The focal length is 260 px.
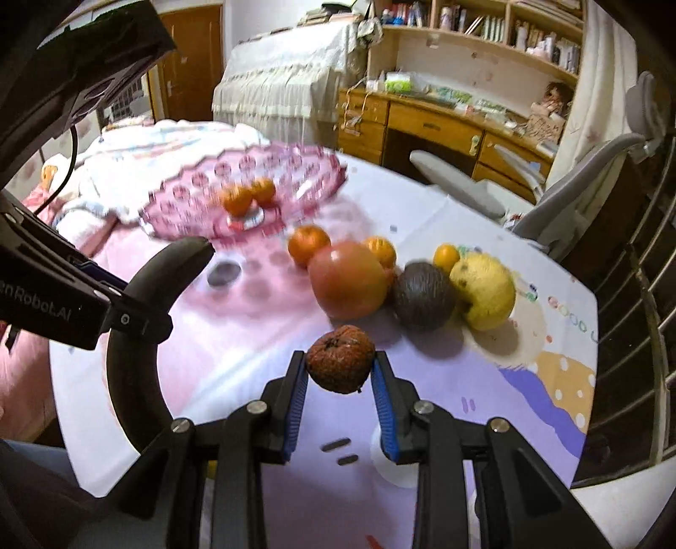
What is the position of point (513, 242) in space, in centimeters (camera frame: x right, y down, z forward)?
(27.7, -7.7, 33.9)

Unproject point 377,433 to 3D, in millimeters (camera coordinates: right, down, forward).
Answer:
(28, 106, 171)

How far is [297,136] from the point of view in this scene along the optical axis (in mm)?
1408

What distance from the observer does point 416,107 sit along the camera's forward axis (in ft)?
3.07

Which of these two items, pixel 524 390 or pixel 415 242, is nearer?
pixel 524 390

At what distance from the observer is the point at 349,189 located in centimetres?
40.1

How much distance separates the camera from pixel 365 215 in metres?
0.35

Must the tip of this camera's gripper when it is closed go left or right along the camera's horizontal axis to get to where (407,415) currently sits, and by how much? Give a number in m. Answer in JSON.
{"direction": "right", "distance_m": 0.021}

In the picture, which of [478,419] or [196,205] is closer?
[478,419]

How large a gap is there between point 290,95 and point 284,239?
1.48m

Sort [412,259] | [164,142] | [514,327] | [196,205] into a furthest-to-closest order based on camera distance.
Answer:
[164,142], [196,205], [412,259], [514,327]

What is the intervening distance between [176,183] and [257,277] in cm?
22.1

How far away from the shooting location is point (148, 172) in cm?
78.5

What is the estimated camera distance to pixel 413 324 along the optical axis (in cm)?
20.4

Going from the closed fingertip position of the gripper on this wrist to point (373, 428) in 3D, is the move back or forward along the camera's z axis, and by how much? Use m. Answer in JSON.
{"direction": "forward", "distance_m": 0.045}

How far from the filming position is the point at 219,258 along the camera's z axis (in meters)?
0.29

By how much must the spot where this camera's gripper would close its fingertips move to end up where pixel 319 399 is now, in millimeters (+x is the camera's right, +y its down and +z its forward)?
(-16, 47, 59)

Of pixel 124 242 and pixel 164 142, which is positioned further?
pixel 164 142

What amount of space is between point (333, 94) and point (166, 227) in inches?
57.55

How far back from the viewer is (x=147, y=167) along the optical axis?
0.83 m

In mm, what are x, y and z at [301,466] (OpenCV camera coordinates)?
(-27, 125, 152)

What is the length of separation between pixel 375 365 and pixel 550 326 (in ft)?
0.90

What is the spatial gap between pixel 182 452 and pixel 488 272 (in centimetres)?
23.1

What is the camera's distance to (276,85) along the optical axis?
1.25 metres

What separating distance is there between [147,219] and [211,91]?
343.5cm

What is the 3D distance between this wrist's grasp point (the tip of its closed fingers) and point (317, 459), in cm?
9.0

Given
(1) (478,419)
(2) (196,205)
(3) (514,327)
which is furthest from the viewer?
(2) (196,205)
